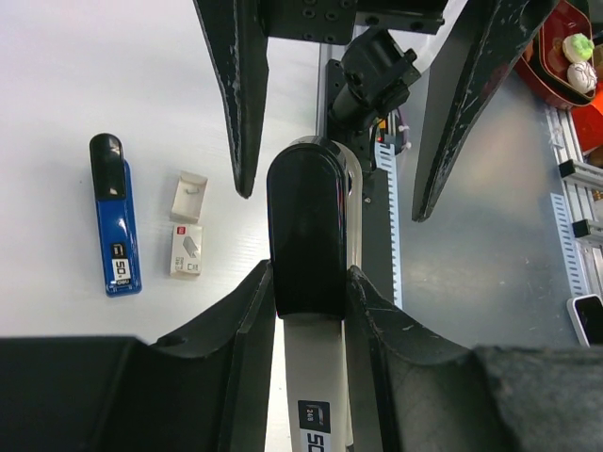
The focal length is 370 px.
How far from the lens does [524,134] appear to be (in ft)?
2.349

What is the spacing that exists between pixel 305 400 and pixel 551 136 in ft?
2.713

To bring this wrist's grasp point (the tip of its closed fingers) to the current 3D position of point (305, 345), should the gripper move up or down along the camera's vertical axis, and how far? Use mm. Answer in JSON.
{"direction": "down", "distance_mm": 26}

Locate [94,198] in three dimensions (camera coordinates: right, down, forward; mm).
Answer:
(-200, -27, 345)

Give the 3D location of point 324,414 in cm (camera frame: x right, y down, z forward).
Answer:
(0.7, 7.6, 14.8)

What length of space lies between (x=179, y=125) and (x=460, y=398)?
18.14 inches

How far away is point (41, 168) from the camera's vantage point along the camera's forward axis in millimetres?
370

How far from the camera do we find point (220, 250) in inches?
16.25

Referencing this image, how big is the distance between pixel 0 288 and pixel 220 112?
0.297 m

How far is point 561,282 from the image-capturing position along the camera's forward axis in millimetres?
613

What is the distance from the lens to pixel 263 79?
15.6 cm

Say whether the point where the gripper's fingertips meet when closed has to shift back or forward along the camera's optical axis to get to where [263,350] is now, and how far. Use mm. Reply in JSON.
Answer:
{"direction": "back", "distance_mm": 46}

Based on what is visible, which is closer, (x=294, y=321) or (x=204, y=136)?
(x=294, y=321)

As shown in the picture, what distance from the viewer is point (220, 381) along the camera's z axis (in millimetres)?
57

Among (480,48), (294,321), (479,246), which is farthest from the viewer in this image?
(479,246)

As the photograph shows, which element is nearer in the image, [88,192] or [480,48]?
[480,48]

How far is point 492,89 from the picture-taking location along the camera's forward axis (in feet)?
0.397

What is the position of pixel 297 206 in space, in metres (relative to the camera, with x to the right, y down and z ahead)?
(-0.003, -0.007, 0.124)

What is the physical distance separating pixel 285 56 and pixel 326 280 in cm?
49.8

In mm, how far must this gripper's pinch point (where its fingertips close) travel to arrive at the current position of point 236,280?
275

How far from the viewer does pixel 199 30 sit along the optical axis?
50.0cm

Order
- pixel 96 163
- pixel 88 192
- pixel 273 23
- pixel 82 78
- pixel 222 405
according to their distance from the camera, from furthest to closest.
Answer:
pixel 82 78 > pixel 88 192 > pixel 96 163 > pixel 273 23 > pixel 222 405

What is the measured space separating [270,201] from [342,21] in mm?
89

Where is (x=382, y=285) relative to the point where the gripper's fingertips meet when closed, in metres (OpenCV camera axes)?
(0.098, 0.057, 0.326)

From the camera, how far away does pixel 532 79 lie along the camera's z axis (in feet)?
2.465

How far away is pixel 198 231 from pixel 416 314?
0.974 feet

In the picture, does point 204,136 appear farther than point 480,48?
Yes
